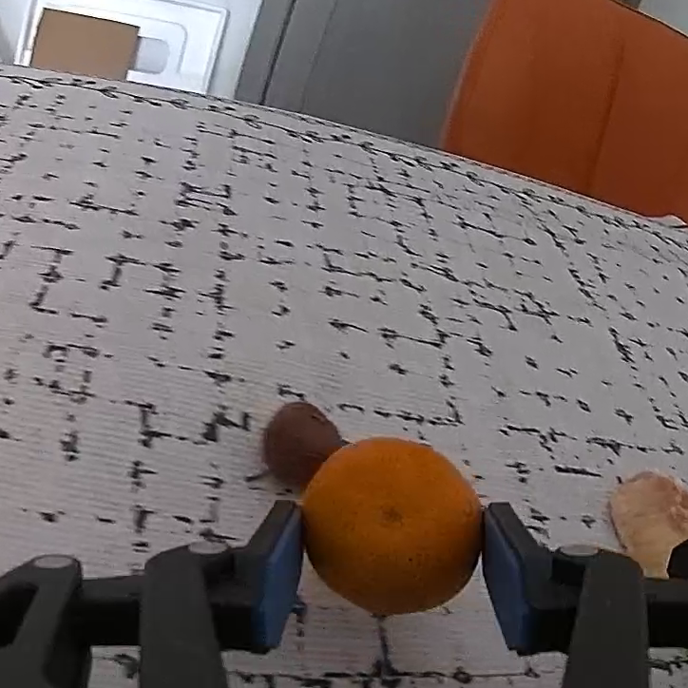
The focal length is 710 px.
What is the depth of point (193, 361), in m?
0.229
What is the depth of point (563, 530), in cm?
23.5
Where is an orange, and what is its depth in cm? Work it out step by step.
Location: (392, 525)
Endpoints: (382, 437), (406, 613)
Size in pixels = sqrt((406 - 382)^2 + (613 - 437)^2) = 178 px
Real size: about 3.8 cm
Depth = focal length * real size / size in pixels = 710 * 3.8 / 178 = 15.2 cm
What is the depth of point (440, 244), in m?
0.367
